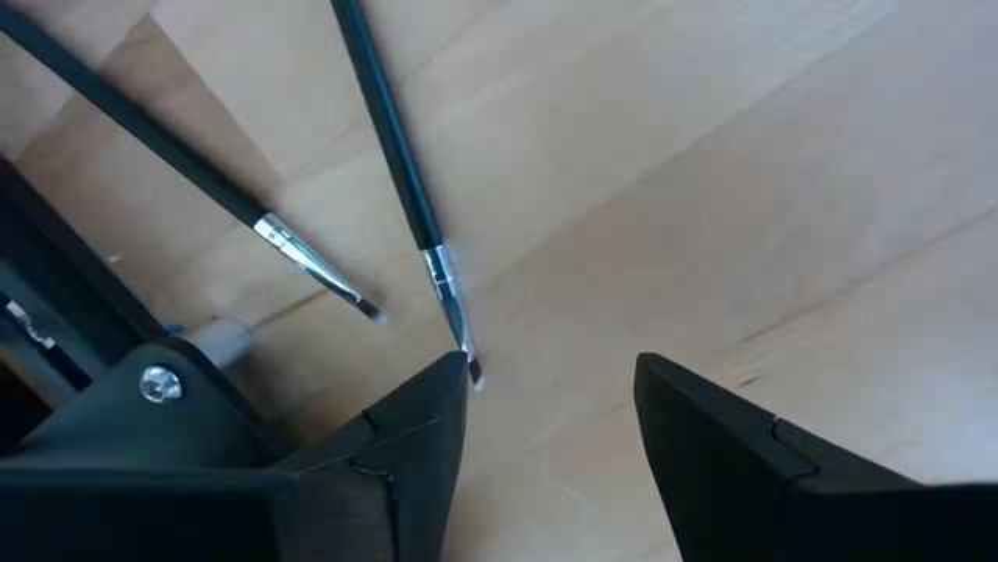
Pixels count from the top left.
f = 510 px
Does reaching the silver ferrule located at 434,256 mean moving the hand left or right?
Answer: left
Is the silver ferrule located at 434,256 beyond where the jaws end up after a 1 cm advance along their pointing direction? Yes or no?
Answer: yes
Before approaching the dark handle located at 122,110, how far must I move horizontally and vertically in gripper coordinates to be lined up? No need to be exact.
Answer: 10 cm left / 5 cm up
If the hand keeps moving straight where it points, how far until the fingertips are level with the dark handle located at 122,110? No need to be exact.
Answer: 3 cm
